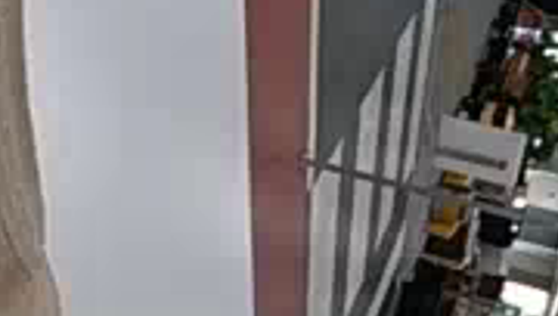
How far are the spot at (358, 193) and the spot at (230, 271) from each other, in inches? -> 185.1 in
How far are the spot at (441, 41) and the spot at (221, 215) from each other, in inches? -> 277.4 in
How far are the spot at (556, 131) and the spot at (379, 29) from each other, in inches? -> 258.1 in
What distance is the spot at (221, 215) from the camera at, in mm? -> 537 mm
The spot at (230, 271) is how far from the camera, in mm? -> 586 mm
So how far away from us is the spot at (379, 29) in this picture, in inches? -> 187.5 in
